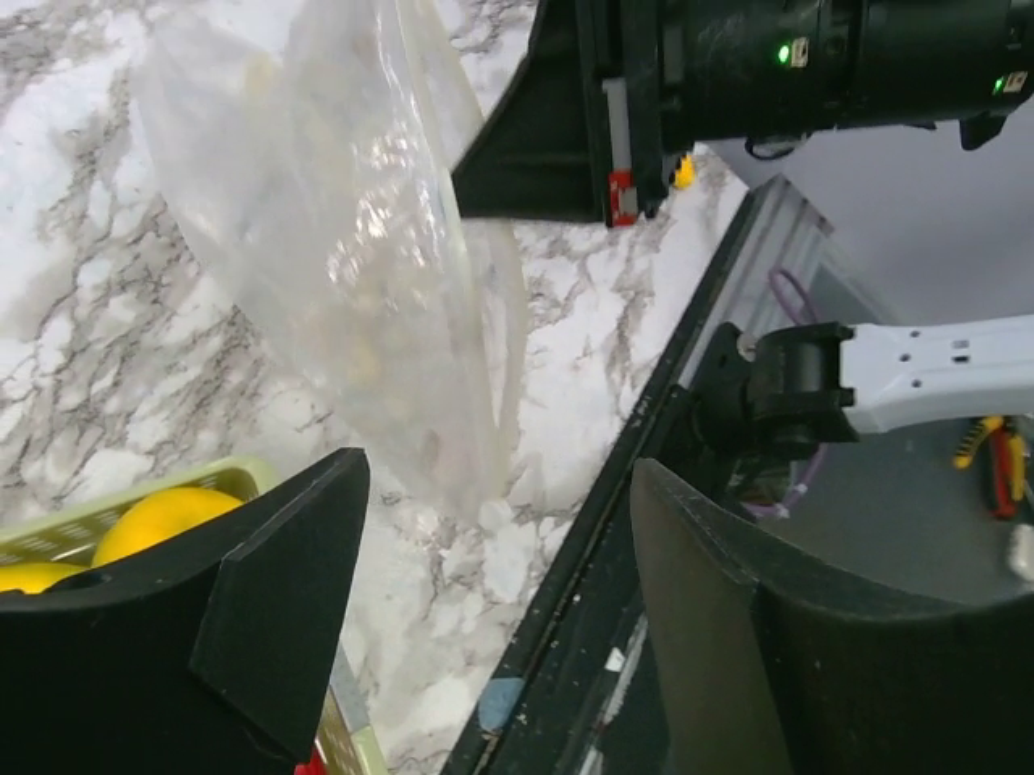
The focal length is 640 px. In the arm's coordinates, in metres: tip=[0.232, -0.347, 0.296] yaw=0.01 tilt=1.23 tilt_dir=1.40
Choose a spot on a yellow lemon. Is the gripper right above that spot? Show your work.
Yellow lemon: at (178, 509)
Spot straight below the gripper: (311, 551)
Offset right in the image: about -0.072 m
Offset up in the image: about 0.009 m
Image right, in the arm's axes = (cos(yaw), sin(yaw)) = (cos(0.01), sin(0.01)) = (1.000, 0.010)
Image up, in the arm's axes = (-sin(yaw), cos(yaw)) = (-0.010, 1.000)
Move = offset right * image right + offset up * image up = -0.072 * (1.000, 0.010) + 0.009 * (-0.010, 1.000) = (-0.072, 0.008) m
Target = tip + move = (0.232, -0.347) + (-0.072, 0.008) = (0.160, -0.339) m
Distance to move = sqrt((-0.072)^2 + 0.008^2) = 0.072 m
Lined up (within 0.02 m)? 0.072 >= 0.02, so no
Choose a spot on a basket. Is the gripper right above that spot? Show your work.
Basket: at (67, 536)
Spot straight below the gripper: (311, 551)
Offset right in the image: about -0.118 m
Offset up in the image: about -0.002 m
Image right, in the arm's axes = (cos(yaw), sin(yaw)) = (cos(0.01), sin(0.01)) = (1.000, 0.010)
Image up, in the arm's axes = (-sin(yaw), cos(yaw)) = (-0.010, 1.000)
Move = offset right * image right + offset up * image up = -0.118 * (1.000, 0.010) + (-0.002) * (-0.010, 1.000) = (-0.118, -0.003) m
Target = tip + move = (0.232, -0.347) + (-0.118, -0.003) = (0.114, -0.350) m
Distance to move = sqrt((-0.118)^2 + (-0.003)^2) = 0.118 m
Lined up (within 0.02 m)? 0.118 >= 0.02, so no
